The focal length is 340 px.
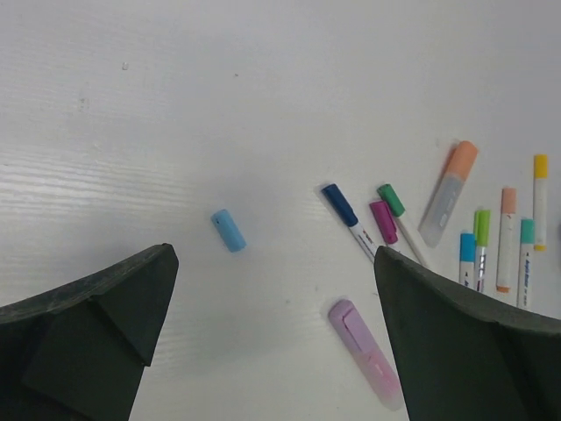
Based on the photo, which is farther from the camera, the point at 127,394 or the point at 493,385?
the point at 127,394

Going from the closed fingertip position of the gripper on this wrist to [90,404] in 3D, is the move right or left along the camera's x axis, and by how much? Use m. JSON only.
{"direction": "left", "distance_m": 0.046}

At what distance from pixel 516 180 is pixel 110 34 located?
450 millimetres

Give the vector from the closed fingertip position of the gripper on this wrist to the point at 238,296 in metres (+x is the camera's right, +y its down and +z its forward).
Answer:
(-0.029, 0.044, 0.103)

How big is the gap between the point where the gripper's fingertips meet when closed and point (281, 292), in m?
0.127

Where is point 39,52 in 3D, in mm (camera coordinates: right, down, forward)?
(-143, -94, 198)

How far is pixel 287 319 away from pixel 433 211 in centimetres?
17.9

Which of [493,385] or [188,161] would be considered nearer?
[493,385]

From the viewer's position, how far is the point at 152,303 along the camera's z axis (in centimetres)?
12.7

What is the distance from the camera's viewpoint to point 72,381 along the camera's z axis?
3.17 inches

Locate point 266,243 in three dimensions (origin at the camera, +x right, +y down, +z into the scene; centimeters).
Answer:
(-1.4, 2.3, 26.2)

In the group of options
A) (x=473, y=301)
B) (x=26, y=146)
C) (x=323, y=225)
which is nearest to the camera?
(x=473, y=301)

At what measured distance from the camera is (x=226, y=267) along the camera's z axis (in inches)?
9.76

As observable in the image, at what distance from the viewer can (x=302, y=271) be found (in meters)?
0.277

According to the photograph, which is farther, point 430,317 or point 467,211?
point 467,211

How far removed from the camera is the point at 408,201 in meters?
0.332

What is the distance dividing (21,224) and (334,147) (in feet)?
0.738

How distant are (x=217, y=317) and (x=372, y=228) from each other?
0.155 meters

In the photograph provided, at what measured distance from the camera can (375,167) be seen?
313mm

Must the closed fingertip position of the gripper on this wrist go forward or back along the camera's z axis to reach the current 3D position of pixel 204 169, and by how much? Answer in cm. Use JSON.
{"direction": "forward", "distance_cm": 9.2}

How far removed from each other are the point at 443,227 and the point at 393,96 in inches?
5.33

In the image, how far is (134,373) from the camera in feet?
0.370

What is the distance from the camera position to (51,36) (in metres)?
0.201

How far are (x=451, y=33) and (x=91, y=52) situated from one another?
1.148 ft

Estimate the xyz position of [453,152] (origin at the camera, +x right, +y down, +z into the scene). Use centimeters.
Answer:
(18.0, -6.6, 36.3)

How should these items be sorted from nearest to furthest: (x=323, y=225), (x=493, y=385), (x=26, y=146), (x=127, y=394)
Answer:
(x=493, y=385) → (x=127, y=394) → (x=26, y=146) → (x=323, y=225)

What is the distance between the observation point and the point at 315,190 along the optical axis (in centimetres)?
28.3
